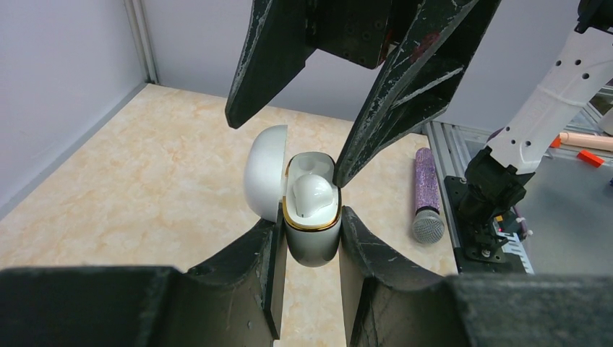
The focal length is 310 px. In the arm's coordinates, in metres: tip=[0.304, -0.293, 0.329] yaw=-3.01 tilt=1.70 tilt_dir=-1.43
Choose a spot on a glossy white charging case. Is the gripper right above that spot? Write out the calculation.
Glossy white charging case: at (298, 186)
Where the gripper would land: (311, 214)
Offset right in the image ≈ -0.007 m
Offset up in the image ≈ -0.015 m (measured in the arm's xy plane; from this camera angle, the point appears above the landing spot)
Image right, in the arm's axes = (cos(yaw), sin(yaw)) = (cos(-3.01), sin(-3.01)) = (-0.991, -0.131)
Image up, in the arm's axes = (-sin(yaw), cos(yaw)) = (0.131, -0.991)
Move = offset right × image right + offset up × image up = -0.007 × (-0.991, -0.131) + (-0.015) × (0.131, -0.991) = (0.005, 0.016) m
Target = tip + move = (0.304, -0.293) + (0.005, 0.016) = (0.309, -0.277) m
Distance to move = √(0.005² + 0.016²) = 0.017 m
Lined up (within 0.02 m)? 0.017 < 0.02, so yes
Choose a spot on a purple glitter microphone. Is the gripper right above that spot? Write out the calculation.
Purple glitter microphone: at (429, 227)
Where the gripper would land: (311, 214)
Offset right in the image ≈ 0.216 m
Offset up in the image ≈ 0.220 m (measured in the arm's xy plane; from this camera angle, the point appears below the landing spot)
Image right, in the arm's axes = (cos(yaw), sin(yaw)) = (cos(-3.01), sin(-3.01)) = (-0.991, -0.131)
Image up, in the arm's axes = (-sin(yaw), cos(yaw)) = (0.131, -0.991)
Move = offset right × image right + offset up × image up = 0.216 × (-0.991, -0.131) + 0.220 × (0.131, -0.991) = (-0.185, -0.246) m
Target = tip + move = (0.304, -0.293) + (-0.185, -0.246) = (0.119, -0.539) m
Distance to move = √((-0.185)² + (-0.246)²) = 0.308 m
Lined up (within 0.02 m)? 0.308 ≥ 0.02, so no
